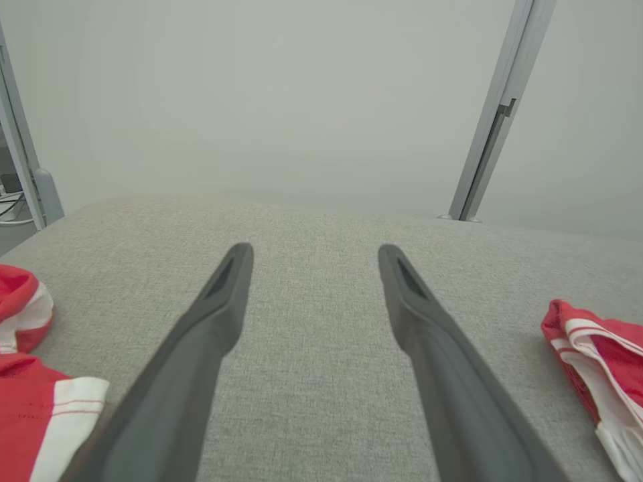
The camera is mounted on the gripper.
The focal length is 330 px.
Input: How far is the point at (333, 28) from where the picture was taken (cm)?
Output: 56.8 cm
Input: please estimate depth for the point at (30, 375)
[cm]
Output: 15.8 cm
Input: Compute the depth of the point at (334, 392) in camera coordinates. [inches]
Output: 8.2 in
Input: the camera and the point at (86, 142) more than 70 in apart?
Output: No
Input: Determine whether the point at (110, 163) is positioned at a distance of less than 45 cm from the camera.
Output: No
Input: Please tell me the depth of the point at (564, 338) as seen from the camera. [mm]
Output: 210 mm
